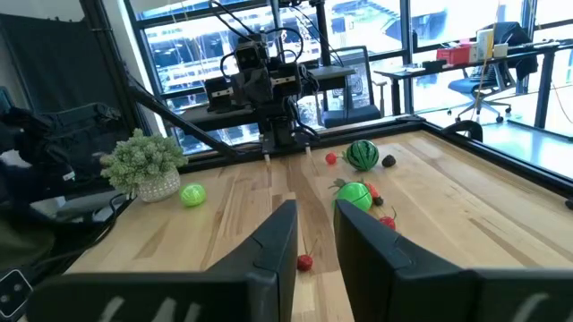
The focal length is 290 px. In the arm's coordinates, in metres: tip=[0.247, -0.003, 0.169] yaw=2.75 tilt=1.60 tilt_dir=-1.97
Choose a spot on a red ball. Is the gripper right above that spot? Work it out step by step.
Red ball: pixel (305, 259)
Going straight down, the gripper lands: below the image
Error right in the image: about -0.019 m
Error up in the image: about 0.196 m
Image right, in the arm's axes = (cos(yaw), sin(yaw)) = (cos(2.75), sin(2.75)) = (-0.924, 0.382)
Image up, in the arm's axes = (-sin(yaw), cos(yaw)) = (-0.382, -0.924)
Move = error right * image right + error up * image up = -0.019 * (-0.924, 0.382) + 0.196 * (-0.382, -0.924) = (-0.057, -0.188) m
New position = tip + move = (0.247, -0.003) + (-0.057, -0.188) = (0.190, -0.191) m
Length of the move = sqrt((-0.057)^2 + (-0.188)^2) = 0.196 m
Lined up (within 0.02 m)? 0.196 >= 0.02, so no
